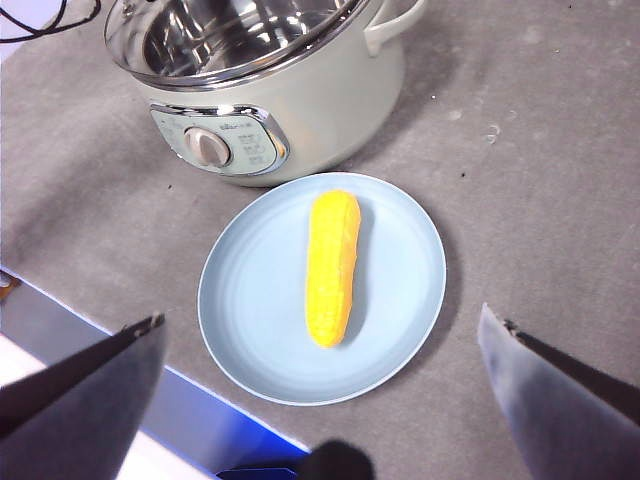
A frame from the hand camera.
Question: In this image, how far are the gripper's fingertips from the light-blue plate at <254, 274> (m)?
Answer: It measures 0.273 m.

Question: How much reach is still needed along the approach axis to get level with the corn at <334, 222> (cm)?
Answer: 22.7 cm ahead.

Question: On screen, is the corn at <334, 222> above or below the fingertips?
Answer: In the image, the corn at <334, 222> is above the fingertips.

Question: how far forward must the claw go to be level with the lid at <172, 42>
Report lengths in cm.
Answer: Around 37.7 cm to go.

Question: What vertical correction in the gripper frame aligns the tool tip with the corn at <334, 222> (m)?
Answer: The gripper's vertical error to the corn at <334, 222>, expressed in its own frame, is 0.047 m down.

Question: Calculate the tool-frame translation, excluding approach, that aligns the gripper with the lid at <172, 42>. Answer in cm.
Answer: The alignment correction needed for the lid at <172, 42> in gripper coordinates is 15.4 cm to the left and 9.1 cm up.

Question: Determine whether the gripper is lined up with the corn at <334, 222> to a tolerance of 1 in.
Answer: No

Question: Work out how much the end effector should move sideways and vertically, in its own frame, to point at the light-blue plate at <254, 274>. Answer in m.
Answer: Go 0.064 m to the left and 0.101 m down.

